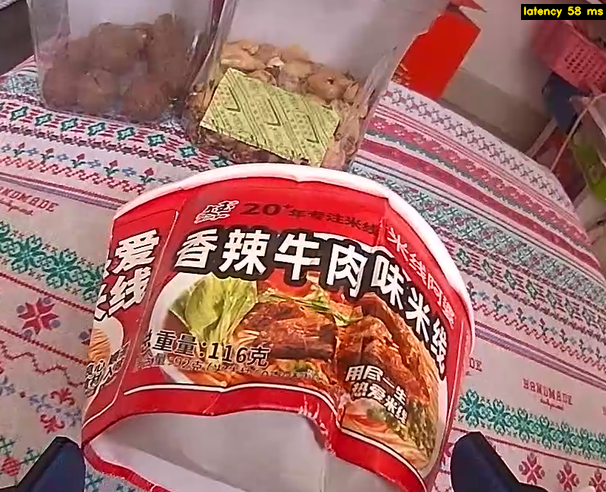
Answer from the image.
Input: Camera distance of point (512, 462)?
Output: roughly 18.0 centimetres
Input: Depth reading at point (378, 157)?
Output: roughly 28.6 centimetres
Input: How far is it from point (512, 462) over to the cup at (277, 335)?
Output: roughly 15.5 centimetres
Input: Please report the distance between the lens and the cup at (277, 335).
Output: roughly 9.8 centimetres
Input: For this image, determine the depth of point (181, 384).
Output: roughly 9.0 centimetres
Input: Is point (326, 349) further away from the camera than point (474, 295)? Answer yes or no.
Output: no
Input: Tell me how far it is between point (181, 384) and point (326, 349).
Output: roughly 3.2 centimetres
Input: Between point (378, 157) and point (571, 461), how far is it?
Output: roughly 21.3 centimetres
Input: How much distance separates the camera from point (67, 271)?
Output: roughly 16.8 centimetres
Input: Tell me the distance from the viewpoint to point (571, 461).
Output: roughly 19.1 centimetres
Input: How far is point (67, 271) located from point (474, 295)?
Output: roughly 19.8 centimetres
